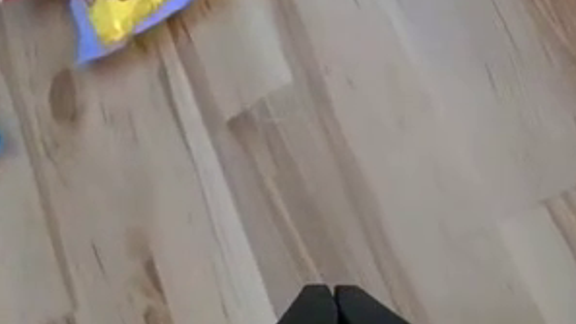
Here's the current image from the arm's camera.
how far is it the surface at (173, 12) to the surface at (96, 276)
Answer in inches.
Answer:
4.9 in
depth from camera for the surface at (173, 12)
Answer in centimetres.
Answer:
29.5 cm
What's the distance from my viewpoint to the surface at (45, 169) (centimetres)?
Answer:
30.5 cm
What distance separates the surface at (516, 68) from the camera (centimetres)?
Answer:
22.5 cm
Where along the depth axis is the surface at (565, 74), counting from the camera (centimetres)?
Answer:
21.8 cm
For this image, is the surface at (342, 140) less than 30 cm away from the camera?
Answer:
Yes
